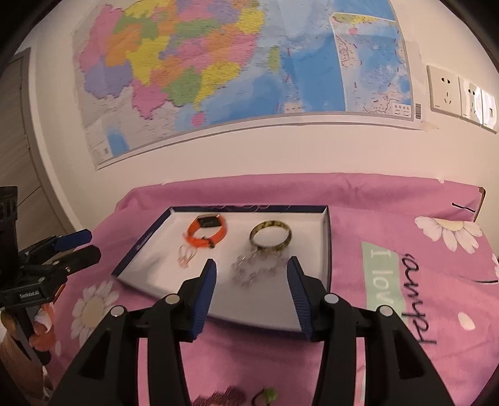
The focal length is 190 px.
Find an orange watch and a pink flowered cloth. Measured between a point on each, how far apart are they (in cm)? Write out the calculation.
Orange watch: at (203, 221), depth: about 32.3 cm
Pink flowered cloth: at (380, 215), depth: about 25.5 cm
Gap in the image plane: about 28.8 cm
Depth gap = 32.3 - 25.5 = 6.8 cm
Straight-line distance = sqrt(gap in the image plane^2 + depth gap^2) = sqrt(28.8^2 + 6.8^2) = 29.6 cm
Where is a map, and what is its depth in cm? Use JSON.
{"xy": [162, 69], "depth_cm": 28.3}
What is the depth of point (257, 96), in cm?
28.6
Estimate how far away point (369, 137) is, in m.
0.265
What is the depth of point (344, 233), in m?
0.250
